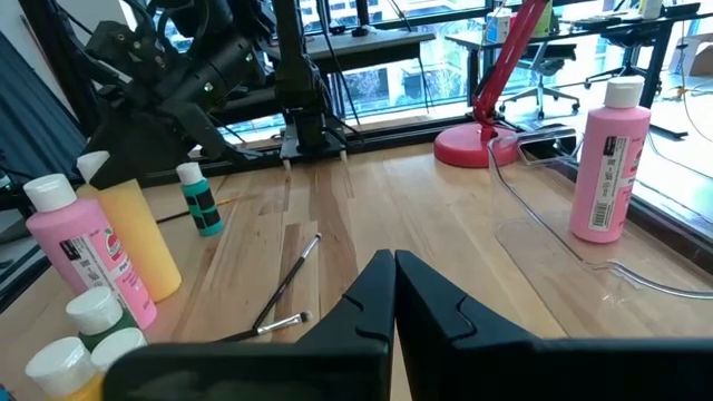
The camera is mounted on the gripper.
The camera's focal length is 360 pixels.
In the camera's image, would moving the pink paint bottle at 617,121 straight to the left head it toward the white cap at 48,189? Yes
Scanning the photo from the right edge inward, does the pink paint bottle at 617,121 show up later than the white cap at 48,189? No
Ranked by vertical place in the image, with rank 1 nearest the top edge, which of the pink paint bottle at 617,121 or the yellow bottle at 123,201 has the lower-numbered rank? The pink paint bottle
